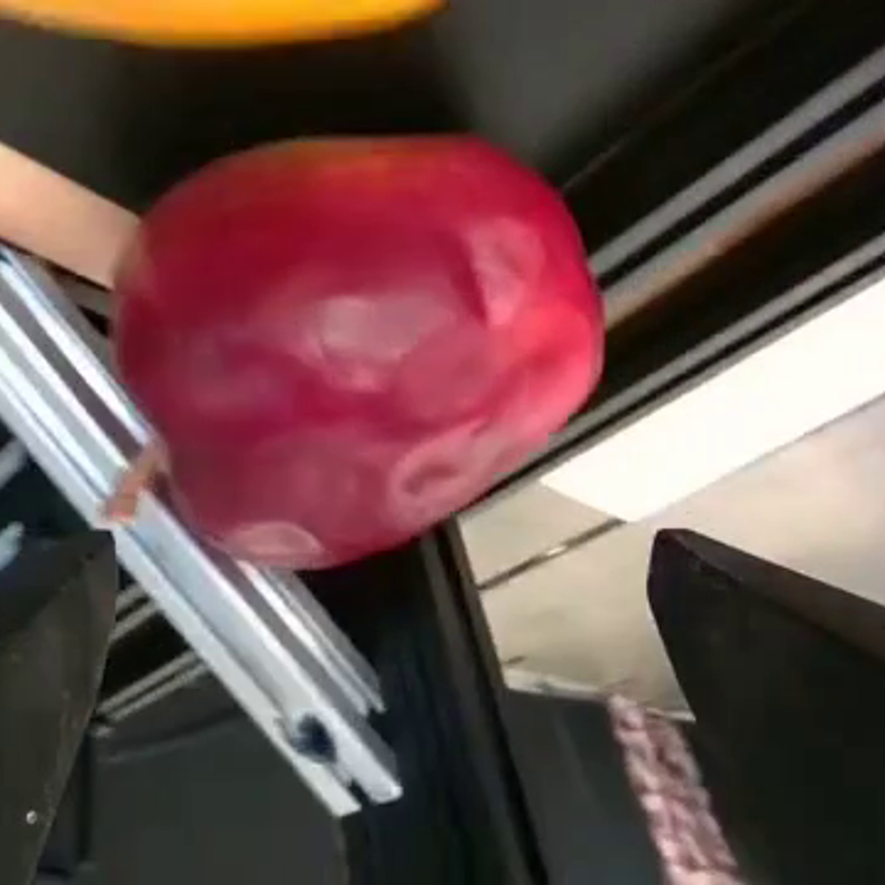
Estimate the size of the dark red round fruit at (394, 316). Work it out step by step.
Physical span: about 7.6 cm
Endpoints: (150, 418), (579, 239)
Span in the image = sqrt((579 - 150)^2 + (418 - 239)^2) = 465 px
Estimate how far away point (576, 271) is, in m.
0.130
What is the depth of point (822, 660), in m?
0.076
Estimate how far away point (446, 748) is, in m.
0.163
